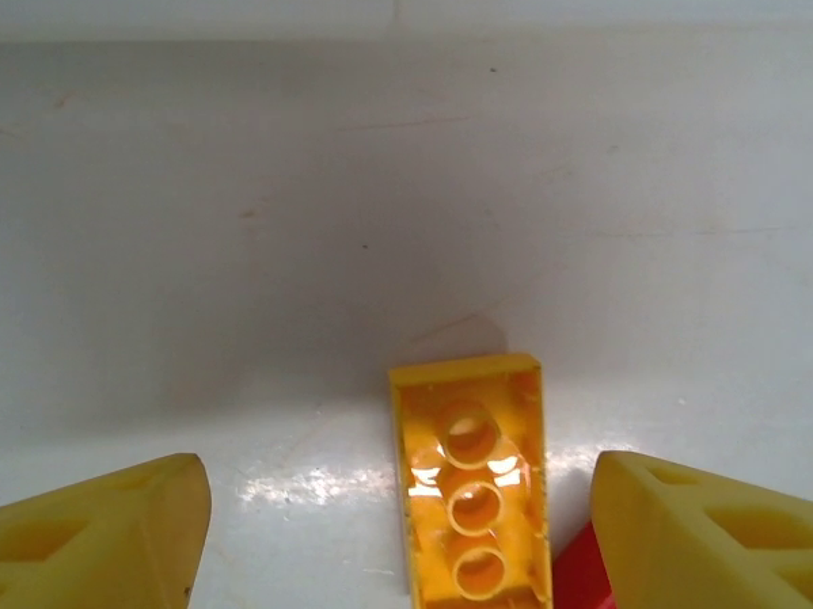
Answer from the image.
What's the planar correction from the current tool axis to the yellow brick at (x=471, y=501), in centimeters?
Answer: Right by 1.6 centimeters, down by 2.2 centimeters.
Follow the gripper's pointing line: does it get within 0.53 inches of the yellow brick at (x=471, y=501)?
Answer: No.
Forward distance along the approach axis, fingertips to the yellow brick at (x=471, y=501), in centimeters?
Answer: Around 1.6 centimeters.
